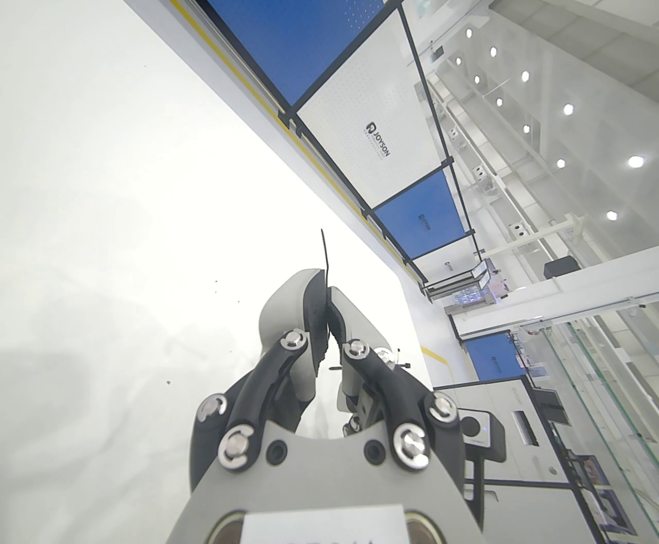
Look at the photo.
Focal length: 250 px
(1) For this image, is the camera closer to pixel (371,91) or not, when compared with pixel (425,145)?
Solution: Yep.
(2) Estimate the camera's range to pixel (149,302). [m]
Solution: 0.17
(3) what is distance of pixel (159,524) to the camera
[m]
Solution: 0.13
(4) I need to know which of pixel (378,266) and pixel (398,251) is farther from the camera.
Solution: pixel (398,251)
